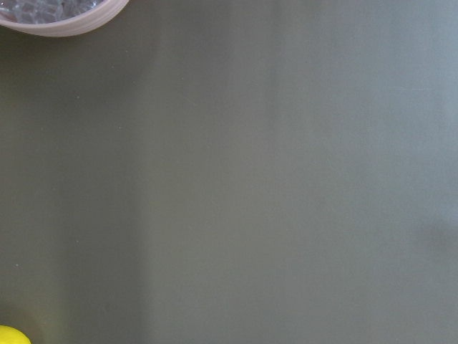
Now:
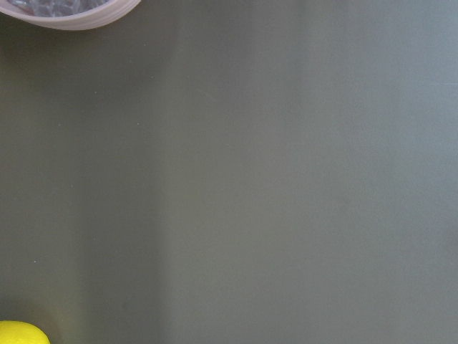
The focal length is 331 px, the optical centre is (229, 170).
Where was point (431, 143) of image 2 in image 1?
[400, 145]
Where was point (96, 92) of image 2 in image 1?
[78, 97]
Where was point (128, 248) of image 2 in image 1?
[110, 249]
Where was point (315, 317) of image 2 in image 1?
[294, 314]
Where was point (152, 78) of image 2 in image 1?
[134, 83]
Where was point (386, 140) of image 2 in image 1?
[358, 142]
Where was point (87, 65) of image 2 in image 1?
[70, 71]
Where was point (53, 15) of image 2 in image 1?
[36, 22]
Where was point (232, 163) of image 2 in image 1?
[212, 165]
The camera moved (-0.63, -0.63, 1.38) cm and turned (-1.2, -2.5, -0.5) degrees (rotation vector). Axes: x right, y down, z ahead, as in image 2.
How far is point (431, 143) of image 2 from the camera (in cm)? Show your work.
Same point in image 1: (400, 145)
Lens distortion: small
Without the rotation = (400, 145) rotated by (1.2, 2.5, 0.5) degrees = (419, 139)
Parallax in x = 419 - 431 = -12 px
Pixels from centre = 419 - 229 = 190 px
Depth = (focal length * move right - pixels from centre * move ahead) / parallax = (331 * (-0.63) - 190 * 1.38) / (-12) = (-208.53 - 262.2) / (-12) = -470.73 / (-12) = 39.2 cm
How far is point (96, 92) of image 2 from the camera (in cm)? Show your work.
Same point in image 1: (78, 97)
Lens distortion: small
Without the rotation = (78, 97) rotated by (1.2, 2.5, 0.5) degrees = (95, 90)
Parallax in y = 90 - 92 = -2 px, too small to triangulate
Depth ≈ 36.9 cm
